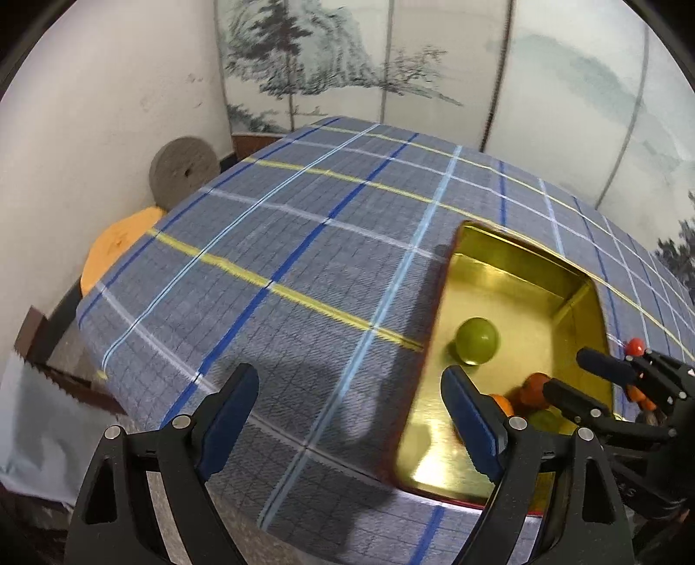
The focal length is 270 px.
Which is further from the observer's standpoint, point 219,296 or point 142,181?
point 142,181

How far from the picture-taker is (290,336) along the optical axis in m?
0.210

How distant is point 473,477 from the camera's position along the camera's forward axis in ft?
0.465

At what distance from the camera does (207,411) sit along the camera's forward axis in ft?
0.241

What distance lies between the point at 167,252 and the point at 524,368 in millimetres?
402

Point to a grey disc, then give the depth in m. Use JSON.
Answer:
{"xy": [185, 170], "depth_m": 1.168}

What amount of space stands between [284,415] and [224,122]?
70.24 inches

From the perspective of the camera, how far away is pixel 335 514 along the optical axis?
12.9 cm

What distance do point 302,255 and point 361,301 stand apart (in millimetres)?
80

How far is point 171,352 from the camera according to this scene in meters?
0.193

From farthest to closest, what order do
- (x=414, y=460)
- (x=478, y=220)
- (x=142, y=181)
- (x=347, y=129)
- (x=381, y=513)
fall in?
1. (x=142, y=181)
2. (x=347, y=129)
3. (x=478, y=220)
4. (x=414, y=460)
5. (x=381, y=513)

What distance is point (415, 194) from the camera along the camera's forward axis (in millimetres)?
350

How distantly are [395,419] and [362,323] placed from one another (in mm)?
83

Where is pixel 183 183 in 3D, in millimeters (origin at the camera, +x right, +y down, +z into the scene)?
(-927, -625, 1197)

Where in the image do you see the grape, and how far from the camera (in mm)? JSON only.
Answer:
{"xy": [477, 340], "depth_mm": 177}

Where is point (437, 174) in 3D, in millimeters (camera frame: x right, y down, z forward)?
(148, -199, 396)

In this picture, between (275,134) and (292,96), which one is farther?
(275,134)

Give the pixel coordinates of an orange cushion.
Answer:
[115,243]

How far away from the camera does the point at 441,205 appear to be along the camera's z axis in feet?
1.104

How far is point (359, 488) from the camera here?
14.1cm
